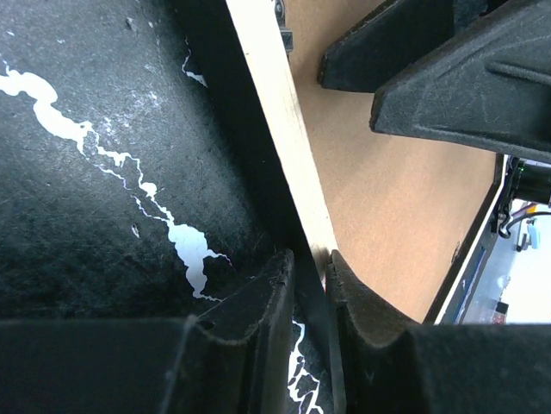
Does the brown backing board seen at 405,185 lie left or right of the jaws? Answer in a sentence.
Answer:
Pretty sure it's right.
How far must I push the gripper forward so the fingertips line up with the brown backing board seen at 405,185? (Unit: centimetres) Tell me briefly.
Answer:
Around 7.4 cm to go.
